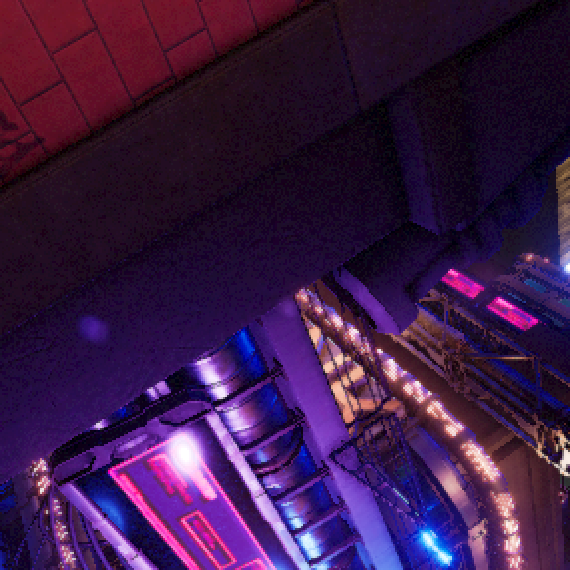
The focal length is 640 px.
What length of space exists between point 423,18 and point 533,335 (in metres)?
29.7

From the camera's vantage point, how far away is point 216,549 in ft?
43.4

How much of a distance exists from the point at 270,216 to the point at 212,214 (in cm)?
89

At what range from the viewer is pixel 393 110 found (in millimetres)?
9058

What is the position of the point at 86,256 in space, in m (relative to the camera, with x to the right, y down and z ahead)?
(-2.09, -0.29, 6.44)

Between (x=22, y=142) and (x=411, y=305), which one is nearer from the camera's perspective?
(x=22, y=142)

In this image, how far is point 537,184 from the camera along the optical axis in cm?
1208

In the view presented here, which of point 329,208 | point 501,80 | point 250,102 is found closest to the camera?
point 250,102

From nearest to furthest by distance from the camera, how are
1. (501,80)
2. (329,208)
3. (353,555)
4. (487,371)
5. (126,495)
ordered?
(329,208), (501,80), (126,495), (353,555), (487,371)

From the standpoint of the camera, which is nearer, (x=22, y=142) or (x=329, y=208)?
(x=22, y=142)

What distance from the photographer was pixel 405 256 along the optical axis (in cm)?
1176

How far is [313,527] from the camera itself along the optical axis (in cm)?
1503

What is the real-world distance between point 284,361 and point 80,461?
4.06 meters

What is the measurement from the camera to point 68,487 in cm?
1062

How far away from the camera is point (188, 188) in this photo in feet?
22.0

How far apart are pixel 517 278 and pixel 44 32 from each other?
80042 mm

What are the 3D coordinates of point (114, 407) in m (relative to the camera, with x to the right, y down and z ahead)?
(-2.50, 1.80, 8.94)

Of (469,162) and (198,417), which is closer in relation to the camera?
(469,162)

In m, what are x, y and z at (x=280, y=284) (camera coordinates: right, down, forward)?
(-0.13, 0.01, 9.49)

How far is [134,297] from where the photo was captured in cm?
832

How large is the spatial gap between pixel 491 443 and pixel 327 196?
24277 millimetres

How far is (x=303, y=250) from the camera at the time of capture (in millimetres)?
9435

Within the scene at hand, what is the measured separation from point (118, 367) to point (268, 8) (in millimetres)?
4936
